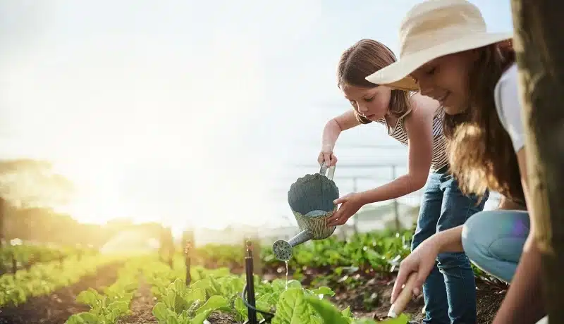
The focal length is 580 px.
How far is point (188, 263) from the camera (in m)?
3.950
